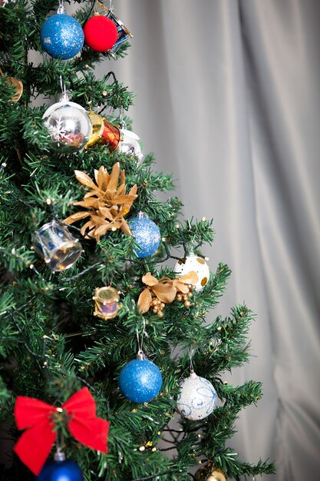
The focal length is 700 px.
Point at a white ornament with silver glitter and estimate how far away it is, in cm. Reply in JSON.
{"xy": [196, 398], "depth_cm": 101.0}
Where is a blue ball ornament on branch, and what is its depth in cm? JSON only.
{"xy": [61, 35], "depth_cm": 94.2}
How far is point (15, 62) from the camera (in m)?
0.986
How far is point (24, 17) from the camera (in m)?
0.951
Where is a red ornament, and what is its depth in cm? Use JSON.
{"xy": [45, 426], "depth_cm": 82.0}
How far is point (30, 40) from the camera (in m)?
1.007
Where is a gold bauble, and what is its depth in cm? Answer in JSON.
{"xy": [210, 474], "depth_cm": 109.3}
